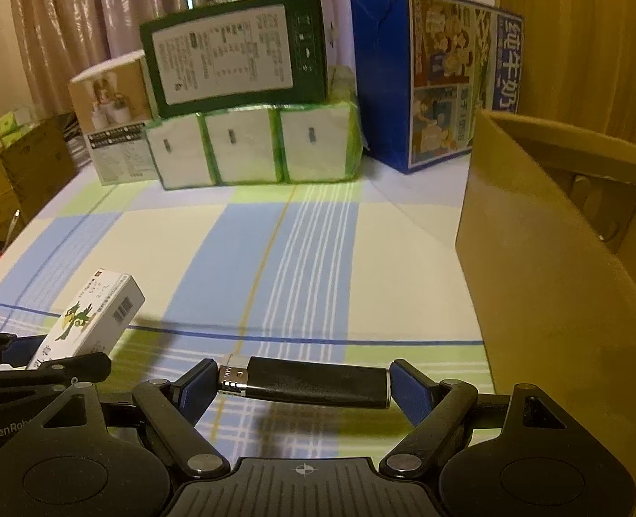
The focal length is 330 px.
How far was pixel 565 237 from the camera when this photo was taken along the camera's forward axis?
0.368 feet

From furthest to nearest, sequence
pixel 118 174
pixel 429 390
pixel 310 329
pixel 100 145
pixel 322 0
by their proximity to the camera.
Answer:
pixel 118 174 > pixel 100 145 > pixel 322 0 > pixel 310 329 > pixel 429 390

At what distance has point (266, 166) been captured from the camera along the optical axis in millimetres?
381

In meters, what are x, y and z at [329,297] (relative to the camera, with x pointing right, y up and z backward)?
(0.009, -0.030, -0.257)

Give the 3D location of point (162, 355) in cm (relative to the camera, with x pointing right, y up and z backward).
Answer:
(-11.3, -6.9, -22.2)

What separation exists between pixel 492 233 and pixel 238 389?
0.575 ft

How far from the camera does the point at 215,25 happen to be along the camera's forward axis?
0.278 m

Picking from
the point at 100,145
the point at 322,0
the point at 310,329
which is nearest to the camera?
the point at 310,329

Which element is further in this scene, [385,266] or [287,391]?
[385,266]

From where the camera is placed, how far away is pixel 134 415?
0.251 ft

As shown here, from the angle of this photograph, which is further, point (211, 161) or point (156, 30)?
point (211, 161)

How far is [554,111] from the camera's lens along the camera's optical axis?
48.9 centimetres

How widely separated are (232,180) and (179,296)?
18.2 cm

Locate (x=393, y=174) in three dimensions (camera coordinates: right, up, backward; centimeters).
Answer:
(9.1, 10.2, -39.7)

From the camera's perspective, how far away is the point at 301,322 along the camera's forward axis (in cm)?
24.1

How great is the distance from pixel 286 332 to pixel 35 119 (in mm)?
1414

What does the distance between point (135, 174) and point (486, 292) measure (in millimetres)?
461

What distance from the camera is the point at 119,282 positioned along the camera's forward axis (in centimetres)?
19.9

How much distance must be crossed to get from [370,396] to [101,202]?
45.5 centimetres

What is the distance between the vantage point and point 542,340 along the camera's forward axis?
0.131m

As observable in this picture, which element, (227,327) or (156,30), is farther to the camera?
(156,30)

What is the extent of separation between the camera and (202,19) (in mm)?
274

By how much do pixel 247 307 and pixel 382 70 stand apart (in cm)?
29.6
